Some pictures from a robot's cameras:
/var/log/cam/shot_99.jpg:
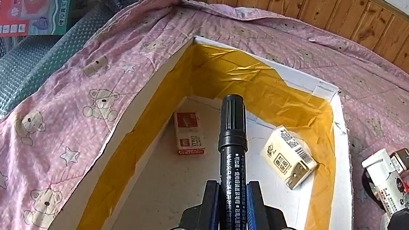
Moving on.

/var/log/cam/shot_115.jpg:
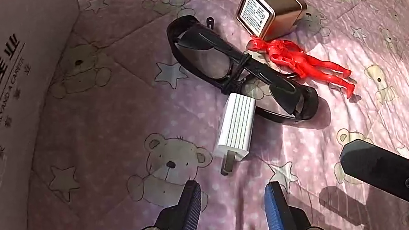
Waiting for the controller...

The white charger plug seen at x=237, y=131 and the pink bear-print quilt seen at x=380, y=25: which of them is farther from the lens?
pink bear-print quilt

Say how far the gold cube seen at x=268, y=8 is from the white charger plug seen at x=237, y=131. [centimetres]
12.3

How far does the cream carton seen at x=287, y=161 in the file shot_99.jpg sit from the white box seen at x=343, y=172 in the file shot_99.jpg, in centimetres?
10.0

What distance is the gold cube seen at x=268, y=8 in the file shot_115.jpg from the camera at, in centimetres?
20.4

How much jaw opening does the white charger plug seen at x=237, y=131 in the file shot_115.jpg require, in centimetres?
2.2

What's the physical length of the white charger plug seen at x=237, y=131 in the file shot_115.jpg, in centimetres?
6.1

